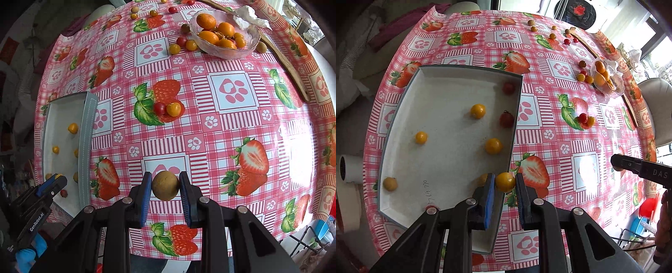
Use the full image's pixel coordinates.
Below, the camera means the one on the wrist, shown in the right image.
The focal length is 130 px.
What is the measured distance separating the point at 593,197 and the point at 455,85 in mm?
361

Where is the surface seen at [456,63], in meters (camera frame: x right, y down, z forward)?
(-0.109, -0.180, 0.238)

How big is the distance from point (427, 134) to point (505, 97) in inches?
6.02

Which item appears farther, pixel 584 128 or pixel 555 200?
pixel 584 128

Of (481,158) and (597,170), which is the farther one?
(597,170)

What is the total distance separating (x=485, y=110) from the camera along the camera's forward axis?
0.199 m

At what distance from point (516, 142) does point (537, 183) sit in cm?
7.8

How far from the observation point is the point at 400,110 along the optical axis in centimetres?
17.4

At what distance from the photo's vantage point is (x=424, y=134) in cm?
17.9

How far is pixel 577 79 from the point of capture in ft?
0.871

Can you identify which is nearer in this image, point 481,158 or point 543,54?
point 481,158

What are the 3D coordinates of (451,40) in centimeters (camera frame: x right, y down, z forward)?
(-15.3, -29.0, 25.6)

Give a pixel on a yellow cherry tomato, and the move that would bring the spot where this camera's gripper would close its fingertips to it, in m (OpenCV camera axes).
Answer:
(505,181), offset (0.001, 0.001, -0.014)

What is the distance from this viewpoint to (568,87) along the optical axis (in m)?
0.257

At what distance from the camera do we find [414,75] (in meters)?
0.184

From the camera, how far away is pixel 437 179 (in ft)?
0.591

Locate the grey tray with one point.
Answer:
[512,129]

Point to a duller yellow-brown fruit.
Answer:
(389,183)

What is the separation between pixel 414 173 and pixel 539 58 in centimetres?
37.0

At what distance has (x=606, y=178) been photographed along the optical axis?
220 millimetres
